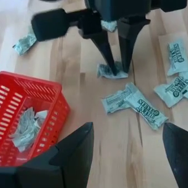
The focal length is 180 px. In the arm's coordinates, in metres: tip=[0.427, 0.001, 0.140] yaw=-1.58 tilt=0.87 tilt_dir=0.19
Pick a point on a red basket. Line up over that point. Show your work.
Red basket: at (0, 116)
Going straight down, the gripper lands at: (145, 162)
Offset right in the picture: about -0.204 m
Offset up in the picture: about 0.067 m
Picture right, in the arm's axes = (cos(yaw), sin(yaw)) = (cos(-1.58), sin(-1.58)) = (-0.009, -1.000)
Picture up, in the arm's axes = (-sin(yaw), cos(yaw)) = (1.000, -0.009)
Move = offset right * picture right + offset up * picture up = -0.204 * (-0.009, -1.000) + 0.067 * (1.000, -0.009) = (0.069, 0.203) m
Goal = tip + move = (0.427, 0.001) + (0.069, 0.203) = (0.496, 0.204) m
Length of the move = sqrt(0.069^2 + 0.203^2) = 0.214 m
Lined up to begin with (within 0.02 m)? 0.214 >= 0.02, so no
